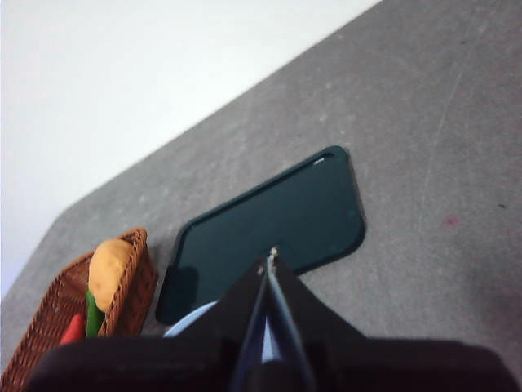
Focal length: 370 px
**Question:** need to line the fingers up with the dark tray seen at <277, 221>, which way, left or right?
**Answer:** Right, that's it.

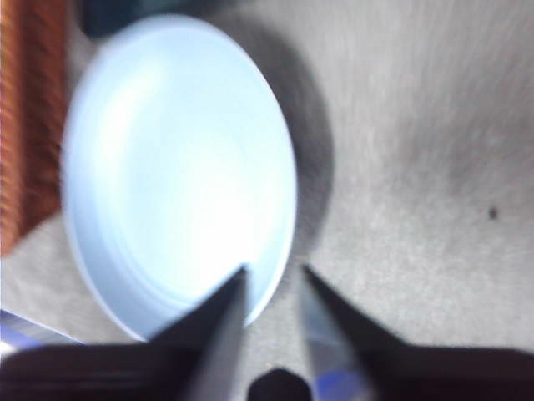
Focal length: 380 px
**Question:** need to line the fingers up with the plate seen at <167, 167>, which way, left or right?
**Answer:** Left, that's it.

